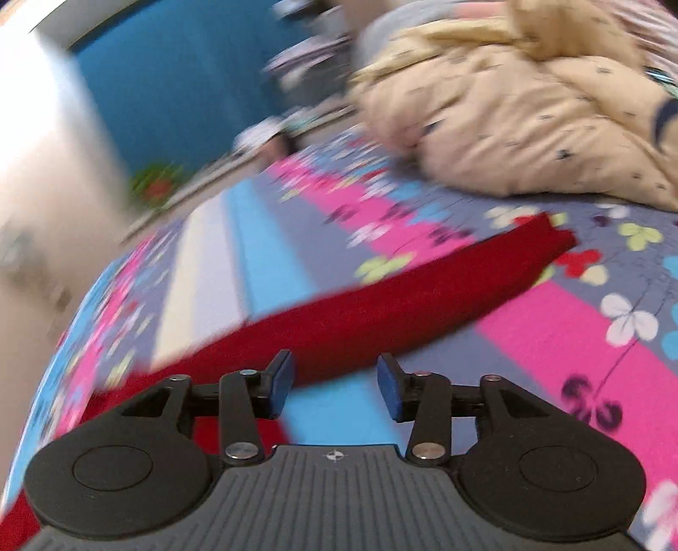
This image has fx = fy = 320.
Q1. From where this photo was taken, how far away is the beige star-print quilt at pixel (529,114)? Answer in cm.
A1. 35.9

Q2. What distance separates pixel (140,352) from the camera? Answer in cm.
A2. 50.8

